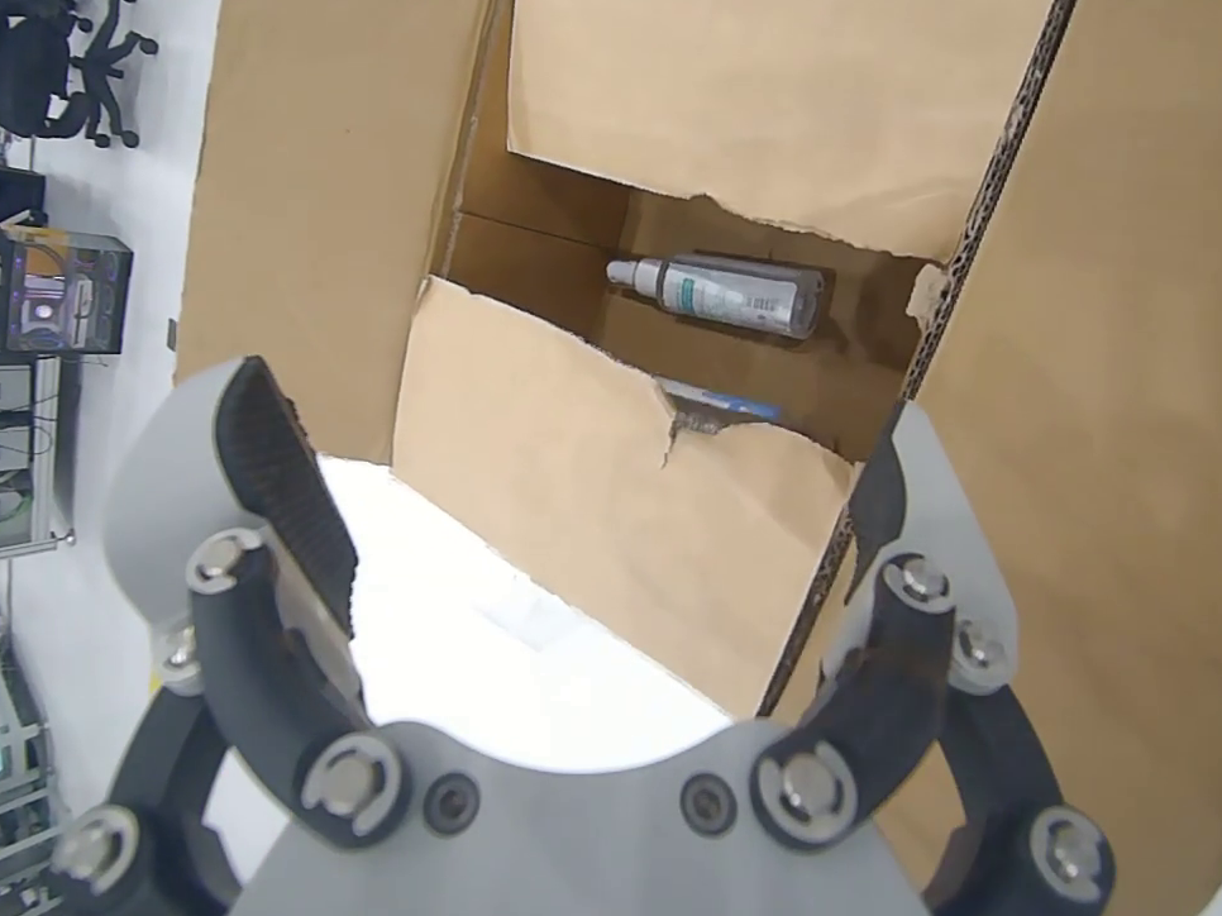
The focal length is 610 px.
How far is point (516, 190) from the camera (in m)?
0.35
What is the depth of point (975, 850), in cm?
6.6
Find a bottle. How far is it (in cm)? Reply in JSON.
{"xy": [754, 295], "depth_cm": 35.1}
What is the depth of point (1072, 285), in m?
0.17
